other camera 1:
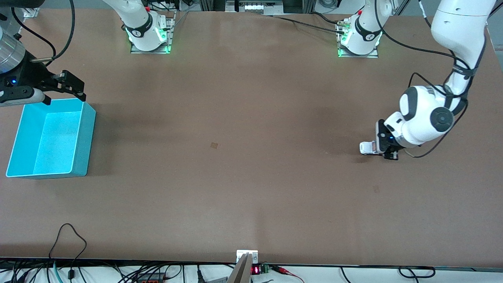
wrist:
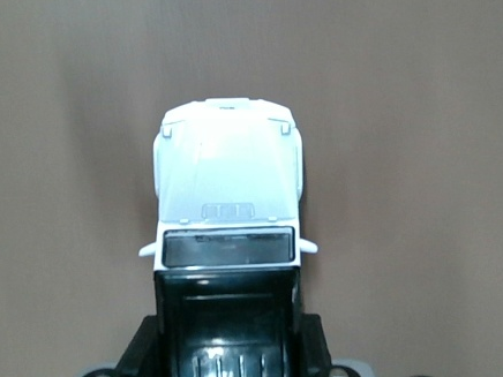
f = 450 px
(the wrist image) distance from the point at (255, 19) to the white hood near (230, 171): 6.6 cm
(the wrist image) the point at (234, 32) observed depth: 17.1 cm
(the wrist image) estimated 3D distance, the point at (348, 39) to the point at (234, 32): 4.5 cm
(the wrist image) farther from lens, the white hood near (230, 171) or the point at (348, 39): The point at (348, 39)
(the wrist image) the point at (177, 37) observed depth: 17.1 cm
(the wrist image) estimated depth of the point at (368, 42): 17.4 cm
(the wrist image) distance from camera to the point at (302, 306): 18.5 cm
